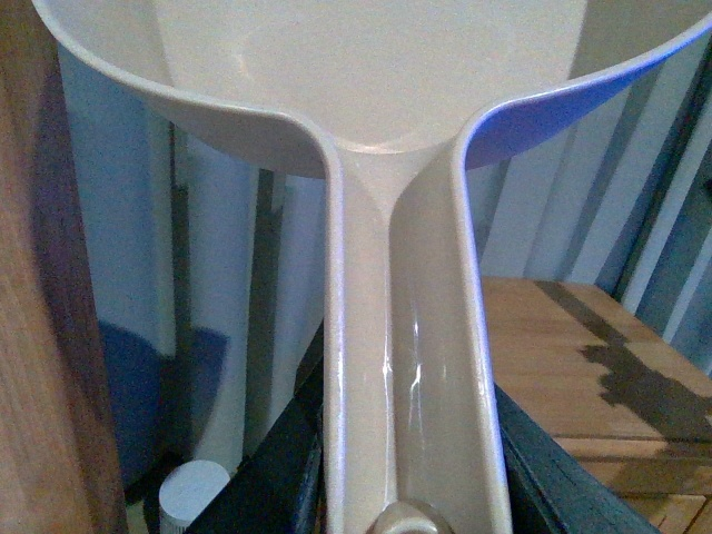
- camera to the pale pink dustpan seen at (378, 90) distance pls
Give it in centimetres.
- 16.9 centimetres
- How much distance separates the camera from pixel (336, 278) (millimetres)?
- 78 millimetres
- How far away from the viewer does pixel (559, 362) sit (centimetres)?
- 64.9 centimetres
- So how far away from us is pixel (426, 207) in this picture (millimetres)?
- 91 millimetres
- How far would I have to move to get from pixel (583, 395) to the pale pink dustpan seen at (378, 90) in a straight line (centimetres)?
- 55.5 centimetres
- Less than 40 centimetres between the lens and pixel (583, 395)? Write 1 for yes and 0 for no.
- 0
